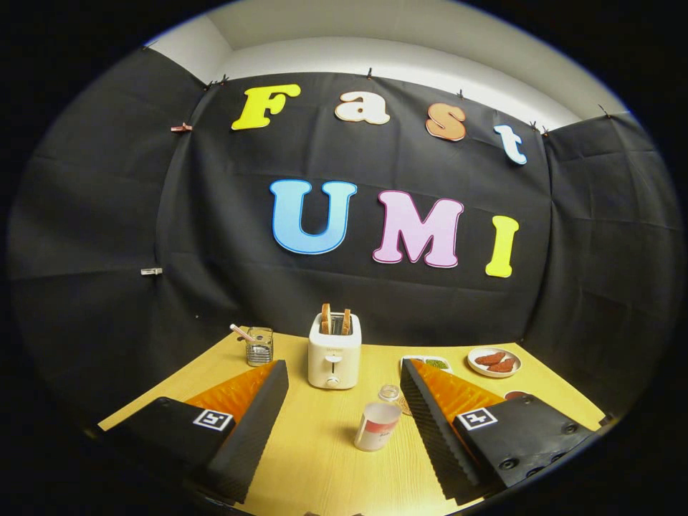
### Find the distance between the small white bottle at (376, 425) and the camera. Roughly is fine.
25 centimeters

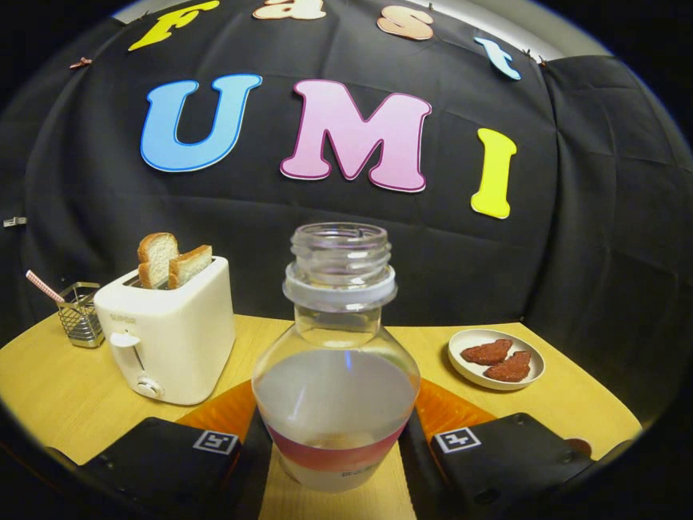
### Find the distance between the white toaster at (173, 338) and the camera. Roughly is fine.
20 centimeters

